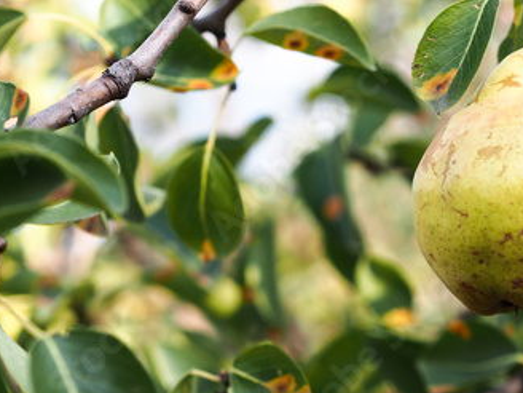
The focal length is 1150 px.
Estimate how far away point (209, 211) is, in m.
0.490
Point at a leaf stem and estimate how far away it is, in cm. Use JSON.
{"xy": [3, 304], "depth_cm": 40.5}
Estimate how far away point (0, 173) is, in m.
0.312
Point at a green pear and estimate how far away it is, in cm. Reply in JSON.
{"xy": [519, 192], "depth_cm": 34.9}
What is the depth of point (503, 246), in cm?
35.2
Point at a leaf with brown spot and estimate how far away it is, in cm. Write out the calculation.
Position in the image: (314, 34)
Edges: (254, 23), (369, 51)
Size in pixels = √((369 - 254)² + (51 - 23)²) = 118 px
True size ≈ 4.6 cm
Depth = focal length · true size / size in pixels = 1150 · 4.6 / 118 = 44.8 cm
